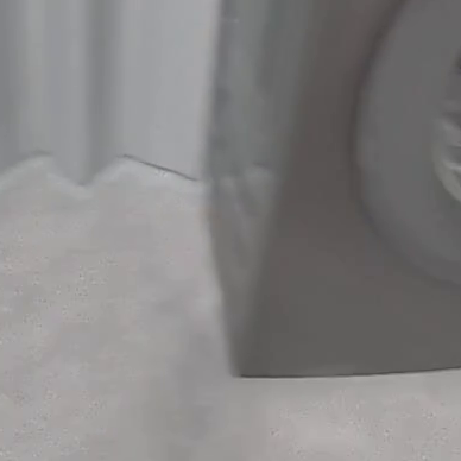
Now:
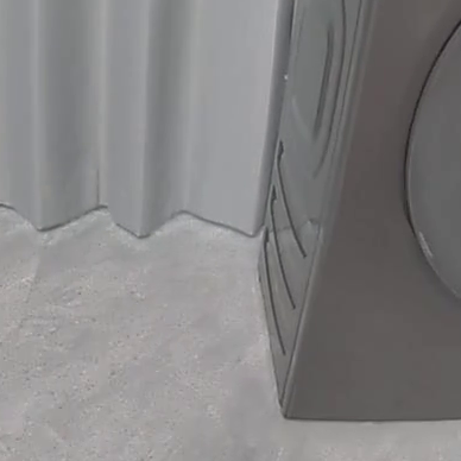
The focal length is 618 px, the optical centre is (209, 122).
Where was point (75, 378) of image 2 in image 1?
[20, 340]
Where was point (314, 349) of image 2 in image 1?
[265, 306]
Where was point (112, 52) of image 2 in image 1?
out of view
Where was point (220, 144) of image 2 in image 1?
[163, 88]
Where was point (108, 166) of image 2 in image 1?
[48, 113]
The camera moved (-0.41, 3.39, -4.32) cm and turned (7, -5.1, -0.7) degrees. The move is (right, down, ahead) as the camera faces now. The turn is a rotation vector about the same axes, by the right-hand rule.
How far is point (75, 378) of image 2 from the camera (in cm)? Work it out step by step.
Same point in image 1: (20, 340)
Lens distortion: too large to triangulate
Depth ≈ 84.6 cm
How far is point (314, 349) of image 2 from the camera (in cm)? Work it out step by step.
Same point in image 1: (265, 306)
Lens distortion: too large to triangulate
Depth ≈ 73.8 cm
